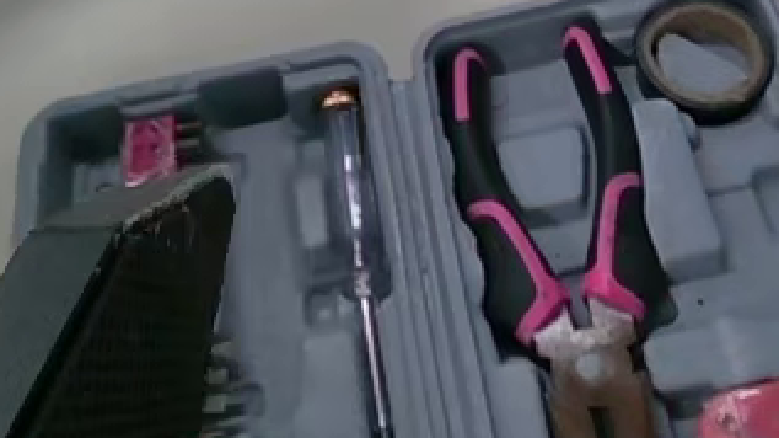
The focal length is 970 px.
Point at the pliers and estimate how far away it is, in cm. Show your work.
Location: (600, 392)
Endpoints: (485, 311), (662, 270)
Span in pixels = √((662 − 485)² + (311 − 270)²) = 182 px
True span ≈ 5.1 cm
Distance = focal length × true span / span in pixels = 970 × 5.1 / 182 = 27.2 cm
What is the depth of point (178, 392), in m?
0.083
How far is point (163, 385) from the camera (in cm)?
8.0
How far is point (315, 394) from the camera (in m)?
0.263
